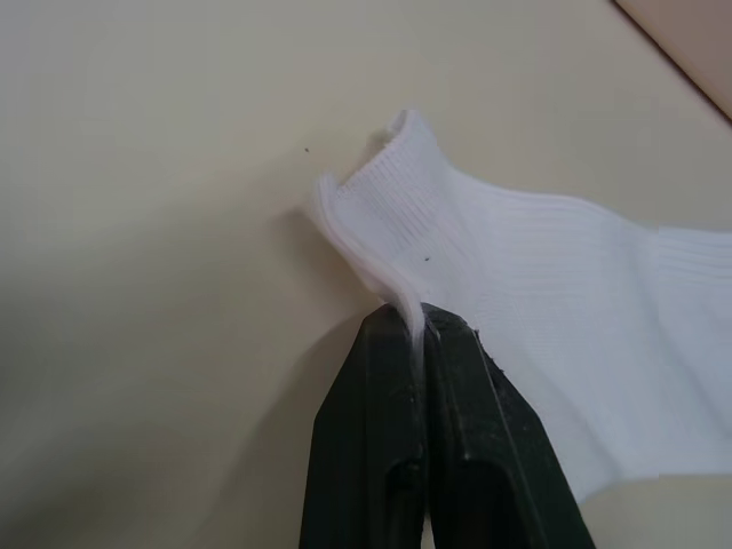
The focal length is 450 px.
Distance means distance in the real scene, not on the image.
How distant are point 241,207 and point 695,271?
14.3cm

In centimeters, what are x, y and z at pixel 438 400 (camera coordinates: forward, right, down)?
(6.6, 1.0, 1.9)

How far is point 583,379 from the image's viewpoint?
0.109 metres

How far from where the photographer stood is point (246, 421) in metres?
0.085

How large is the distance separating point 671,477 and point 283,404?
0.303 feet

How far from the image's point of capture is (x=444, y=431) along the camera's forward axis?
0.062m

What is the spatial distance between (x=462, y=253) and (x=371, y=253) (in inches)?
1.03

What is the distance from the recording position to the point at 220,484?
0.079 meters

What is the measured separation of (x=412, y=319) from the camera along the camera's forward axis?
0.080m

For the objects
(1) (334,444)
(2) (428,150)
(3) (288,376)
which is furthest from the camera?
(2) (428,150)

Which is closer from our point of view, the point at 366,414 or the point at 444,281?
the point at 366,414

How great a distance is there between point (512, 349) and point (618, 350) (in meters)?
0.034

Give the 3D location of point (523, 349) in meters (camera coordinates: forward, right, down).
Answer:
(0.107, 0.037, 0.018)

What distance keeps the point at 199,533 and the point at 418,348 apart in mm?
48

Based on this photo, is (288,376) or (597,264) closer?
(288,376)

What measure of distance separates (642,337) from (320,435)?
102 millimetres

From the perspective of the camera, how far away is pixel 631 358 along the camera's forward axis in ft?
0.386

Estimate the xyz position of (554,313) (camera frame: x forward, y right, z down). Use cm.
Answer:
(11.5, 4.8, 1.0)

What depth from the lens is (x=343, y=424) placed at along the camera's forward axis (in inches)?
2.43

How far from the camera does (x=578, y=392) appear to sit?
0.106 metres

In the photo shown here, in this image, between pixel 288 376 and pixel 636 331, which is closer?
pixel 288 376

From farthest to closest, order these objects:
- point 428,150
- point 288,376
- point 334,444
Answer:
point 428,150
point 288,376
point 334,444

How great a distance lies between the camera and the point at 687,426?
0.374ft
